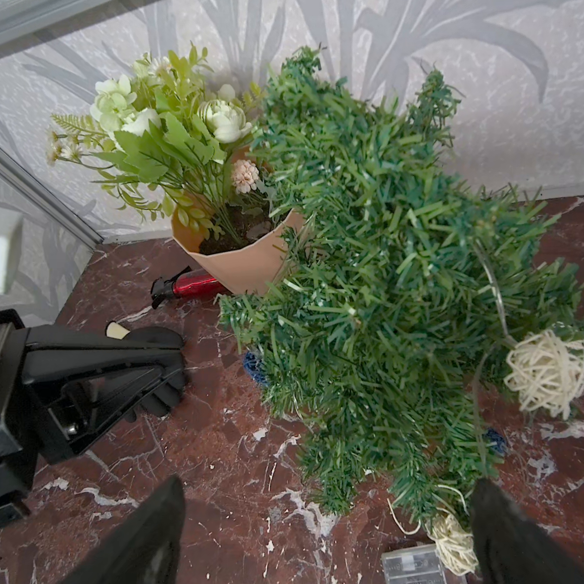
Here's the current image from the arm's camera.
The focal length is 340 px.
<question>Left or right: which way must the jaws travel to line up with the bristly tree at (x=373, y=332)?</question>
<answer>right</answer>
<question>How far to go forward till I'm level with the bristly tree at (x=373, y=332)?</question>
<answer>7.0 cm</answer>
